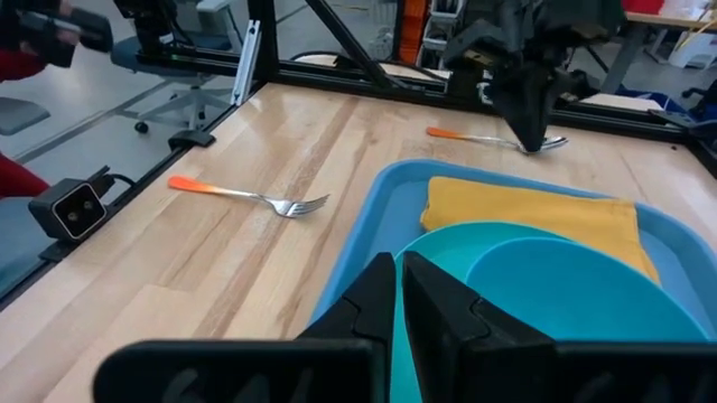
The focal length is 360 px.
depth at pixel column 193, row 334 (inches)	11.6
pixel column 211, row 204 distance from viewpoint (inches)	16.5
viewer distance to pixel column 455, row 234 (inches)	13.9
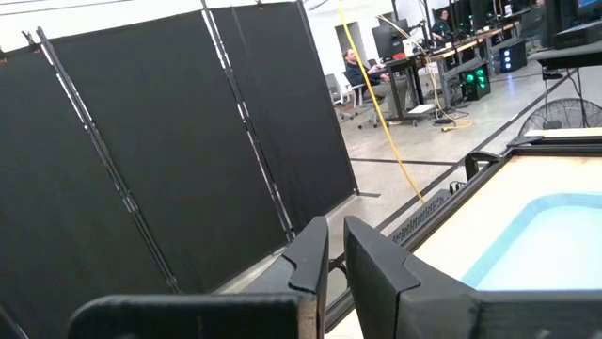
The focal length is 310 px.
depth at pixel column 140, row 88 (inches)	61.3
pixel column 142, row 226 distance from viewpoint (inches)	63.1
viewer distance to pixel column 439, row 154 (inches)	114.9
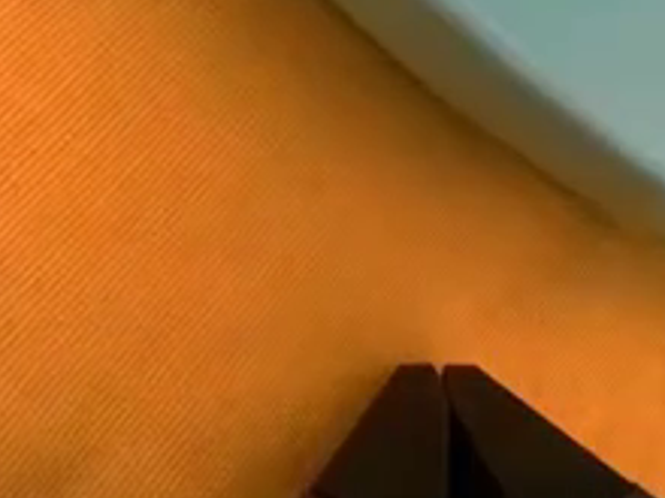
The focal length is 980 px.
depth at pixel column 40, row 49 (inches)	3.9
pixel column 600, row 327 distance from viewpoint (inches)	4.7
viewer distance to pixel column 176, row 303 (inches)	3.9
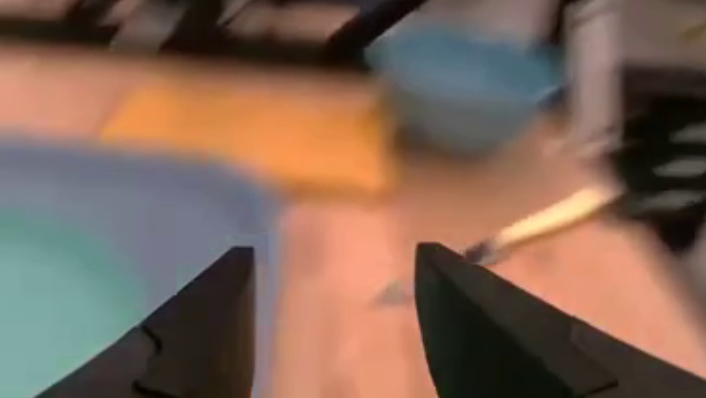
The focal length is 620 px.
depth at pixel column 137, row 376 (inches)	2.4
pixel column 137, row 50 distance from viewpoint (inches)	23.6
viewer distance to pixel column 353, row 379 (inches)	13.0
